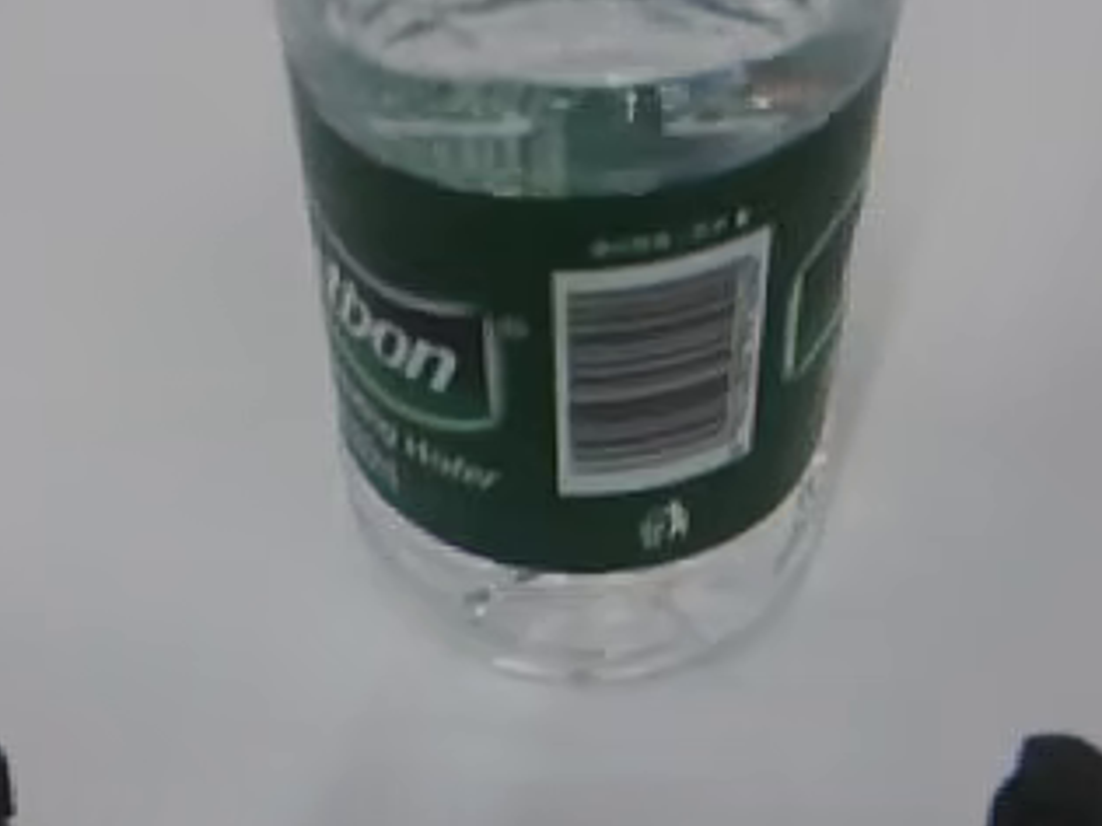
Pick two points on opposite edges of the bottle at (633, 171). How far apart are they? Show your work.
Actual size ≈ 5.4 cm
Edge pixels: (306, 171), (865, 171)
Apparent size = 865 - 306 = 559 px
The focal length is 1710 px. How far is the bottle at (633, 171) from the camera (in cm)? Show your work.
Depth = focal length · actual size / apparent size = 1710 · 5.4 / 559 = 16.5 cm
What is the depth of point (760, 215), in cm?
15.6
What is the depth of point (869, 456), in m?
0.233
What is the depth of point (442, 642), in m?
0.214
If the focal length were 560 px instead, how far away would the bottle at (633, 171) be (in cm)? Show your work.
Depth = focal length · actual size / apparent size = 560 · 5.4 / 559 = 5.4 cm
